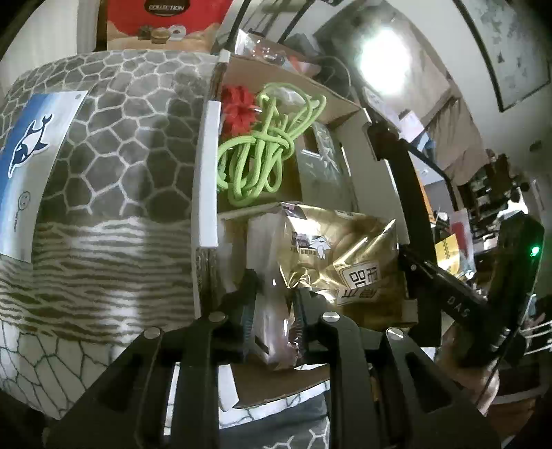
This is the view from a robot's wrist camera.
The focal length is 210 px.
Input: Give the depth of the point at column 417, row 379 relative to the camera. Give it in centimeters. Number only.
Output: 4.3
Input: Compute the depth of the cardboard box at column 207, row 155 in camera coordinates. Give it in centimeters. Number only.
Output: 10.2
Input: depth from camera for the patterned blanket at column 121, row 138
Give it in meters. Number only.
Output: 0.138
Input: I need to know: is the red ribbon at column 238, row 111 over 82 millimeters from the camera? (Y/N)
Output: Y.
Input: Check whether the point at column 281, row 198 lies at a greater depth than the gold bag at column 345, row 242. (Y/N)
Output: Y.
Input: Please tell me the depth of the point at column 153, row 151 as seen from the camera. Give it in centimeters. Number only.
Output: 15.0
